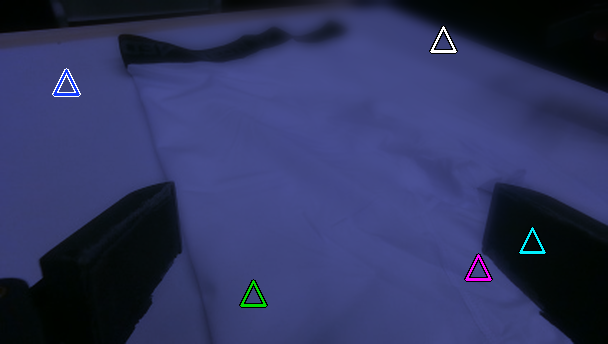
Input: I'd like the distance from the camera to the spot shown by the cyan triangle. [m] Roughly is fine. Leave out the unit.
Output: 0.07
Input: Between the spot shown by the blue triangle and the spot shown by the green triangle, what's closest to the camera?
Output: spot shown by the green triangle
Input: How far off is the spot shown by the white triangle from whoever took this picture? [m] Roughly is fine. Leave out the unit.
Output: 0.54
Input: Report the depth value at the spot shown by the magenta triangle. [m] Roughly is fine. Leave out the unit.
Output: 0.19
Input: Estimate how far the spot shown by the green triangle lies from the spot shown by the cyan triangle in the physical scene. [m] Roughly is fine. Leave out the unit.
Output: 0.13
